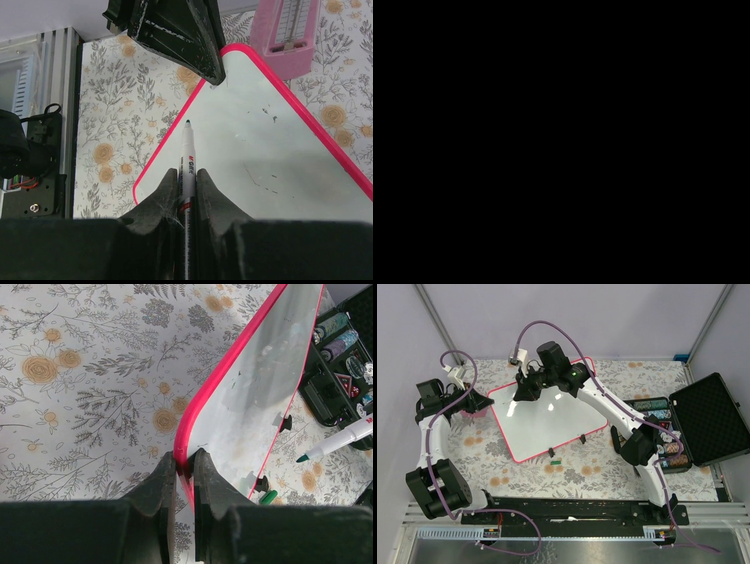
Let me know how far beyond the whiteboard at pixel (247, 395) pixel (155, 401) sits along the viewing direction.
(A) 298 mm (B) 202 mm (C) 137 mm

(B) 202 mm

Tell me the distance from the viewpoint to pixel (303, 433).
(A) 535 mm (B) 304 mm (C) 943 mm

(A) 535 mm

For this image, determine the depth of pixel (228, 311).
(A) 355 mm (B) 532 mm

(B) 532 mm

